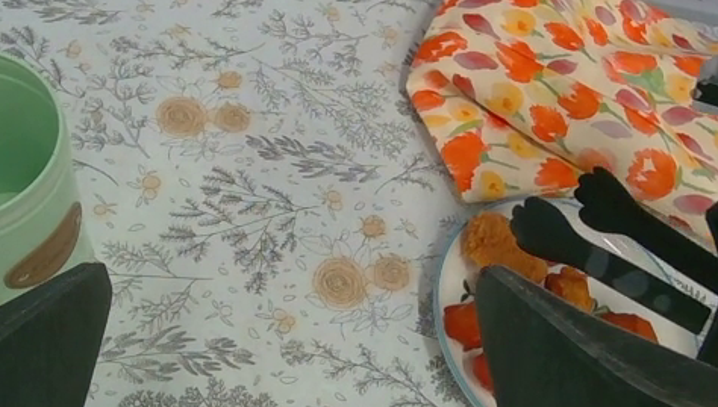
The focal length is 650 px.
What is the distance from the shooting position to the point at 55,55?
1.655 feet

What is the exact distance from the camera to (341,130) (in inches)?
21.31

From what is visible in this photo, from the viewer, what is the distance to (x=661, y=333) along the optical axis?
511mm

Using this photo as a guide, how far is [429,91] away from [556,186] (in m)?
0.132

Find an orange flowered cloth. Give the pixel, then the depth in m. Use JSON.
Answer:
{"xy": [552, 67], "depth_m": 0.565}

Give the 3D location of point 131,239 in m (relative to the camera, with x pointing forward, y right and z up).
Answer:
(0.445, -0.160, -0.026)

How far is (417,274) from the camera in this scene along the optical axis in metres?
0.492

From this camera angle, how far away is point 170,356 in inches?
16.28

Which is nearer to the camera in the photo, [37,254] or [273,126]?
[37,254]

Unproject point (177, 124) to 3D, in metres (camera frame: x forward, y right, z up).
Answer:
(0.503, -0.143, 0.062)

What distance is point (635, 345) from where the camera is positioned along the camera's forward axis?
0.099 metres

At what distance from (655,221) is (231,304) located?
0.878 ft

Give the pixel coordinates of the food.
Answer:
(497, 239)

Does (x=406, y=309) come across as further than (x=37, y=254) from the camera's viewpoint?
Yes

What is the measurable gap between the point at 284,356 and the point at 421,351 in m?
0.098

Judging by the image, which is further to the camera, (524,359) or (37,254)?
(37,254)

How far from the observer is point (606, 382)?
0.298 ft

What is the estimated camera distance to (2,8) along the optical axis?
1.682ft

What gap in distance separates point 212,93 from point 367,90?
13.4 cm
